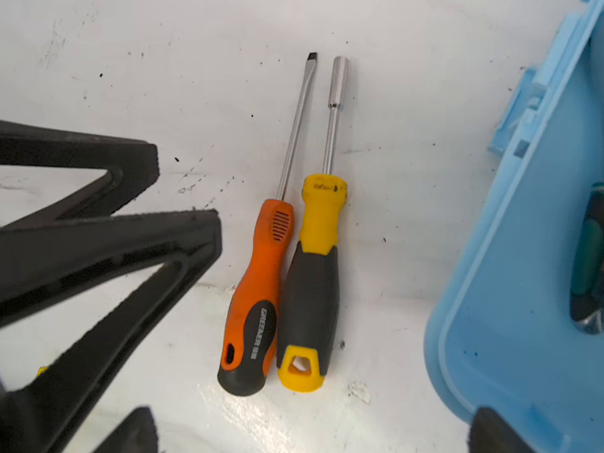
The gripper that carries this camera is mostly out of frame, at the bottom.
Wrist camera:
1. side-to-side offset of the orange screwdriver @ x=247, y=355 from fingertips
In meters, please. Return JSON. Use signs: + is right.
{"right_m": -0.03}
2. the depth at the orange screwdriver @ x=247, y=355? In meters, please. Return JSON.
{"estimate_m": 0.22}
